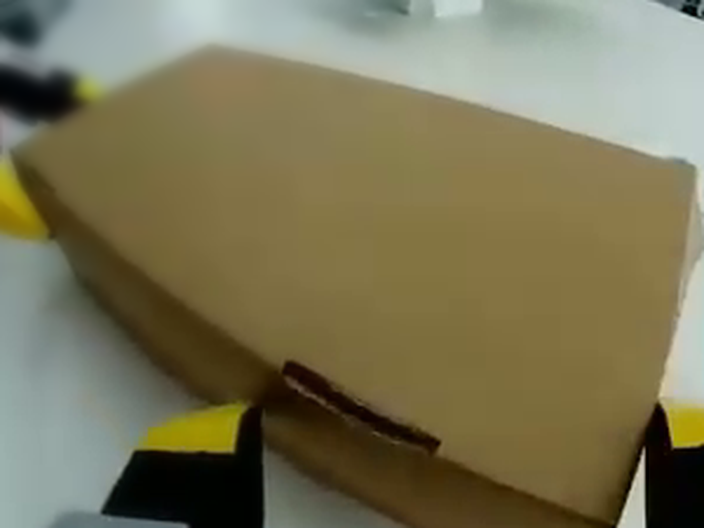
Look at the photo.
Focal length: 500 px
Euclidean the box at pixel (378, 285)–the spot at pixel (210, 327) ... 47 millimeters.
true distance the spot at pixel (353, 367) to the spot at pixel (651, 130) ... 390 millimeters.
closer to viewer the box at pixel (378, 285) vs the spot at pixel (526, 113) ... The box at pixel (378, 285).
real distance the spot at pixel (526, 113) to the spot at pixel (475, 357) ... 350 millimeters.
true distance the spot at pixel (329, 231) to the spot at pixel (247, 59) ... 165 millimeters.
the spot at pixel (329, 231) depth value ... 147 millimeters.
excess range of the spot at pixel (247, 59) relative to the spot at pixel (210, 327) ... 134 millimeters.
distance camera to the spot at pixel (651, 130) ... 366 millimeters.
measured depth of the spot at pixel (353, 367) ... 112 millimeters.
